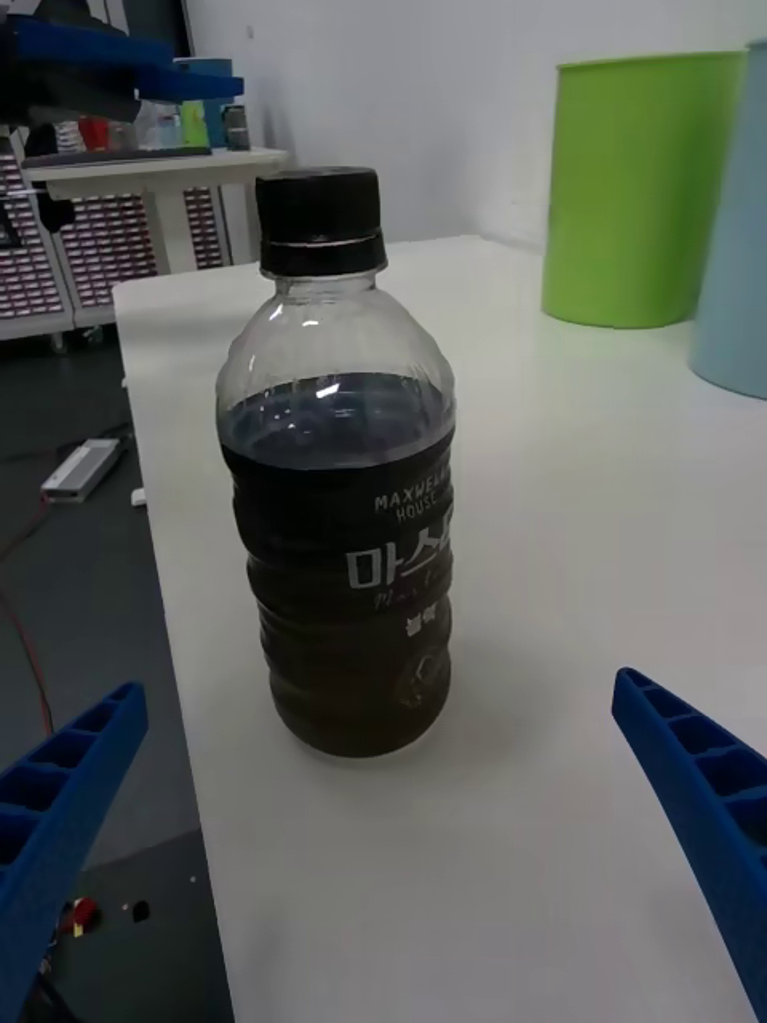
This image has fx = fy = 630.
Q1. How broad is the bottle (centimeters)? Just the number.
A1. 6.2

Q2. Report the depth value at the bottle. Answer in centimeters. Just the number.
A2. 15.7

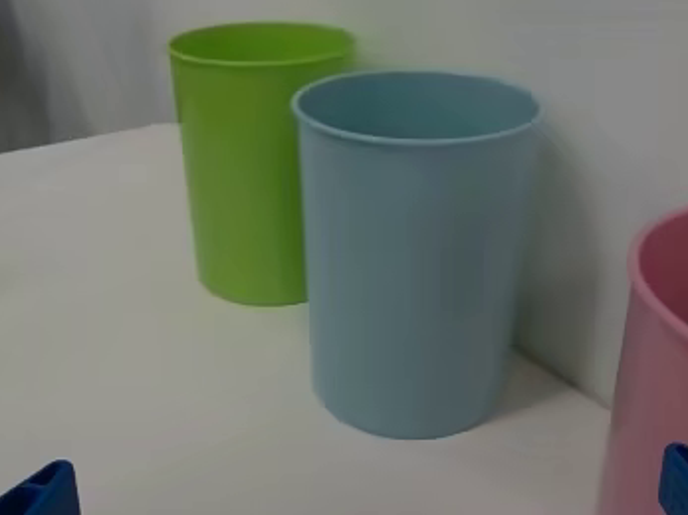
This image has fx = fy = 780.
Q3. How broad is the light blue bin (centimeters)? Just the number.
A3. 14.6

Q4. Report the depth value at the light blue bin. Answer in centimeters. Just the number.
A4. 48.1

